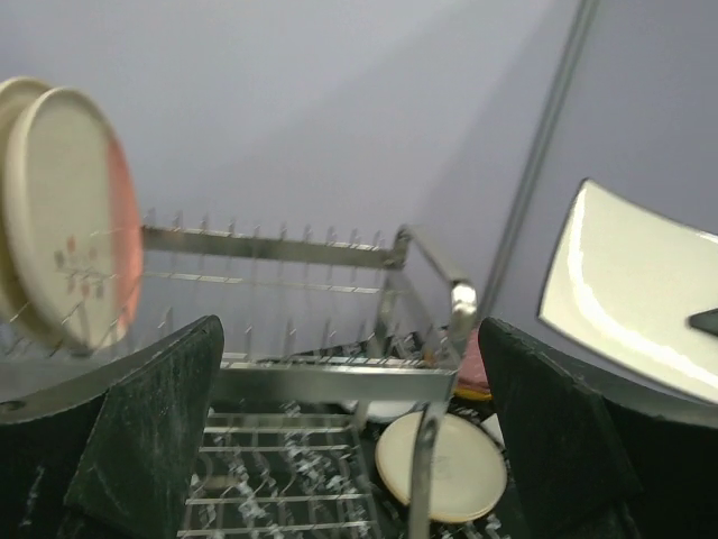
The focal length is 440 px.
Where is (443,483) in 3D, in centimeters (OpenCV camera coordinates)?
(12.9, 32.6, 67.6)

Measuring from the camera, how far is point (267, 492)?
626 mm

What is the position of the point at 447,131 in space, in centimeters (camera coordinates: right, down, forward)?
(17.1, -28.0, 86.3)

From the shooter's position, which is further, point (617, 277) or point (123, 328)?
point (617, 277)

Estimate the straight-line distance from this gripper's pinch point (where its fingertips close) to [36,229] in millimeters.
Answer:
249

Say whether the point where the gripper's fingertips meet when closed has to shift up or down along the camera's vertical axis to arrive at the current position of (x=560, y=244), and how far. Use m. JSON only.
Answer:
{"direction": "up", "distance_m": 0.052}

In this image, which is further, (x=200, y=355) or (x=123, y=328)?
(x=123, y=328)

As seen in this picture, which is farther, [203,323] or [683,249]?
[683,249]

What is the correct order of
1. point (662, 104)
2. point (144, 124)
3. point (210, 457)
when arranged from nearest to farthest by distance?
point (144, 124) < point (210, 457) < point (662, 104)

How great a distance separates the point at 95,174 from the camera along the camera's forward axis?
382 millimetres

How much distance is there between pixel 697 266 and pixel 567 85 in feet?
1.955

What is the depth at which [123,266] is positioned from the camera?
0.422 metres

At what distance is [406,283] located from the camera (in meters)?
0.485

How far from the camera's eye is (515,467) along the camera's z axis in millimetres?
119

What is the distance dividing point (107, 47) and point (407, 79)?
0.464 metres

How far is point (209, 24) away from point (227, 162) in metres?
0.188

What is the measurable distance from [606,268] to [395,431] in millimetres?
427

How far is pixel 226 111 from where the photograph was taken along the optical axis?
2.105ft

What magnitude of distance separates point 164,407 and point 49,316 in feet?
0.813

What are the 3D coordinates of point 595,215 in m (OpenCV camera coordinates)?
(0.276, -0.069, 0.511)

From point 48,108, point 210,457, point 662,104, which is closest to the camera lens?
point 48,108

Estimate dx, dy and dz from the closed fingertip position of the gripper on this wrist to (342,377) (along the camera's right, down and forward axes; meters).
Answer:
(-0.011, 0.056, 0.168)

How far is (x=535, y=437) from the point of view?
4.14 inches

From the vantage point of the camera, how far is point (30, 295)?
27.6 centimetres

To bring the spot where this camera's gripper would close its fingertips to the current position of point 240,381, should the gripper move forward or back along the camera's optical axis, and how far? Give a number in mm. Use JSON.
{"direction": "forward", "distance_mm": 153}

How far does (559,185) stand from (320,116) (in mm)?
576

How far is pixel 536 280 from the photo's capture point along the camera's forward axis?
3.417 ft
